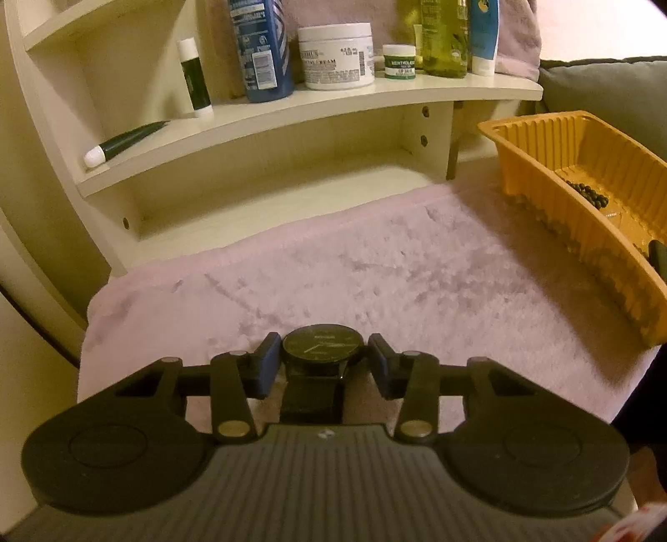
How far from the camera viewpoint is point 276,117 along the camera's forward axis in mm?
201

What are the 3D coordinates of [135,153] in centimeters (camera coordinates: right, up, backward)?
(-13.9, 7.8, -18.7)

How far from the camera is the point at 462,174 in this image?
0.955 ft

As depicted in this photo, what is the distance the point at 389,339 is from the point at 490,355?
0.197 feet

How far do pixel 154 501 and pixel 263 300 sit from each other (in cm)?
16.4

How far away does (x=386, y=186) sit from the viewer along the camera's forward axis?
0.965ft

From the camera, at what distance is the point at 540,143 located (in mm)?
260

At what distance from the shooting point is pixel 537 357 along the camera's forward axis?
14.7cm

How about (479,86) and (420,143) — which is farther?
(420,143)

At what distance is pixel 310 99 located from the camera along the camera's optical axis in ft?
0.69

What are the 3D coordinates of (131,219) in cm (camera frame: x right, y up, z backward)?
(-19.5, 4.1, -26.6)

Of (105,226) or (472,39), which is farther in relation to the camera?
(472,39)

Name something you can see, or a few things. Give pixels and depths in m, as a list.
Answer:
- black watch [320,346]: 0.137 m
- orange ribbed tray [537,138]: 0.254 m
- blue bottle [262,50]: 0.189 m
- white cream jar [337,56]: 0.202 m
- pink towel [375,267]: 0.210 m

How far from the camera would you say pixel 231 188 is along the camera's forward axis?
315 mm

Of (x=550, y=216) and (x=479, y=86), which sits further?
(x=479, y=86)

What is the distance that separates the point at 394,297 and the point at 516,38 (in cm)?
37.8

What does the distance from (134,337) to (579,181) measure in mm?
458

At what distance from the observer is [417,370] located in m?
0.09
